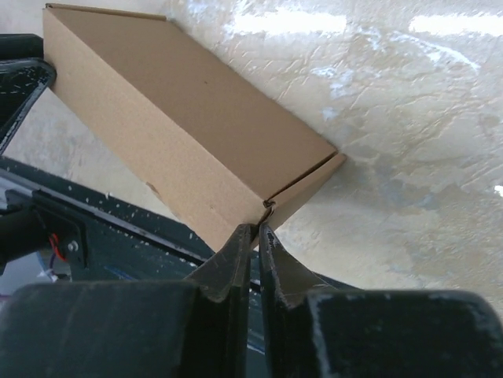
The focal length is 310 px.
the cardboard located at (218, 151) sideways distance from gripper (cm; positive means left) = 1.8
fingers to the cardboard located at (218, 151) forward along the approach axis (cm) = 3.1
